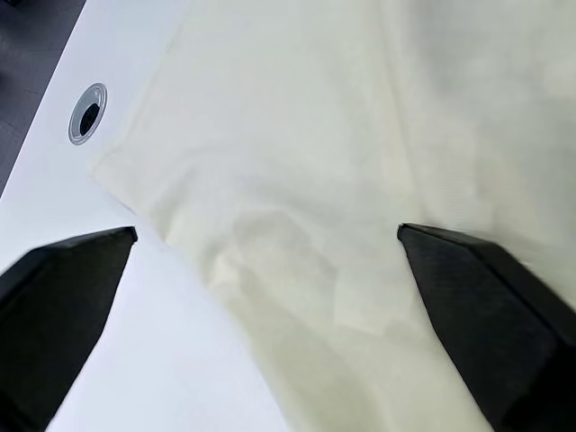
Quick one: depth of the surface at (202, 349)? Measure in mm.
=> Estimated at 143mm.
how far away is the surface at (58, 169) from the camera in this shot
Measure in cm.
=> It's roughly 29.8cm from the lens.
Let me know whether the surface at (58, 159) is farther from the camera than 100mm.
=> Yes.
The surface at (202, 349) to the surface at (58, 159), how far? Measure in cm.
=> Around 30.1cm.
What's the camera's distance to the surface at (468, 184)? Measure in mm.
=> That's 90mm.
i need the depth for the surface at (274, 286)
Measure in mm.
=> It's about 123mm away.
